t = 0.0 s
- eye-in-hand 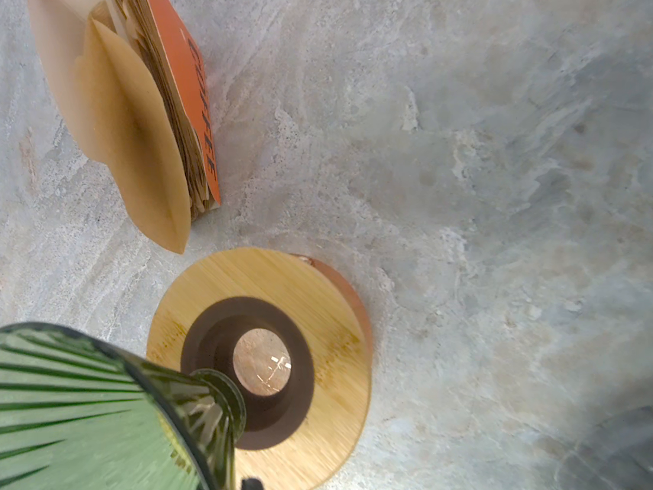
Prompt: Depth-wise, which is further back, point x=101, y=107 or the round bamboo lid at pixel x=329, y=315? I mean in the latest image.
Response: point x=101, y=107

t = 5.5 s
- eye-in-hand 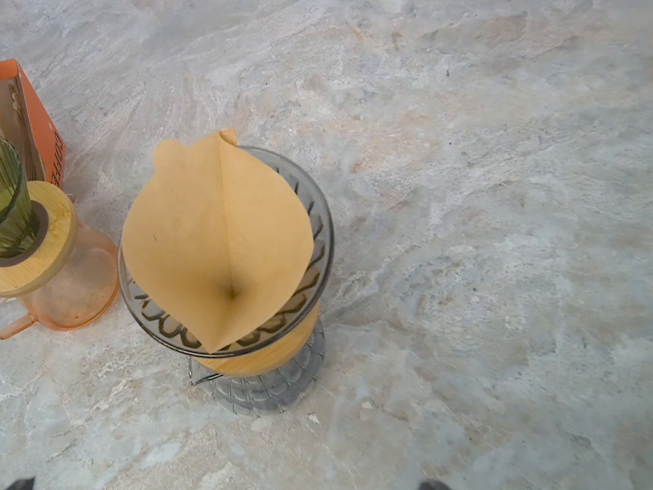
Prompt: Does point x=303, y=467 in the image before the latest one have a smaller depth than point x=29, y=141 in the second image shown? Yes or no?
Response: yes

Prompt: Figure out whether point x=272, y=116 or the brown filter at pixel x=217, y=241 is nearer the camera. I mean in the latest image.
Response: brown filter at pixel x=217, y=241

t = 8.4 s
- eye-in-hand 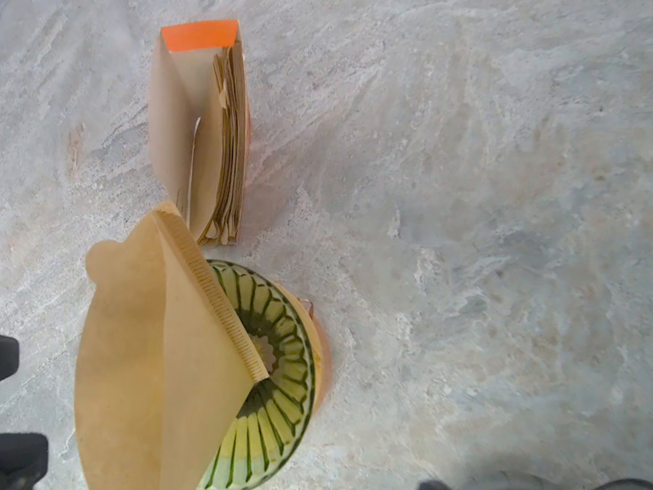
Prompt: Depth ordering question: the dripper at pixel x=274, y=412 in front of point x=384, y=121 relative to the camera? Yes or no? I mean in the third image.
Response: yes

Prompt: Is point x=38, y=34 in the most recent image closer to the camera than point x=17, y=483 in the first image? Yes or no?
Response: no

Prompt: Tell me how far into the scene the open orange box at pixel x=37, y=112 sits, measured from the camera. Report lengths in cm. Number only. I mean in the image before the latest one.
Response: 39.0

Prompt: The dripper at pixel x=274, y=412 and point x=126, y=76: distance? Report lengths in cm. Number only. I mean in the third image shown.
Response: 35.6

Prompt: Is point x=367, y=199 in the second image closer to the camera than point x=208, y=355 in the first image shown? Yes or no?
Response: no

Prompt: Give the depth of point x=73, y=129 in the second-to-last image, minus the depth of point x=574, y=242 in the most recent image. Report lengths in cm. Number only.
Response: 12.9

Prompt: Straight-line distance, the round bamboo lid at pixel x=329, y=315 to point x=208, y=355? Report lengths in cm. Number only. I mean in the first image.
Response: 5.9

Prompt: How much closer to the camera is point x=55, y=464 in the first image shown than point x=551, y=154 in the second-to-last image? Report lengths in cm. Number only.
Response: 32.8

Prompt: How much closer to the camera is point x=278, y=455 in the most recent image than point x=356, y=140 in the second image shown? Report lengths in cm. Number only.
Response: 25.2

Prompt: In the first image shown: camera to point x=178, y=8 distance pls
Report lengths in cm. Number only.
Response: 29.6

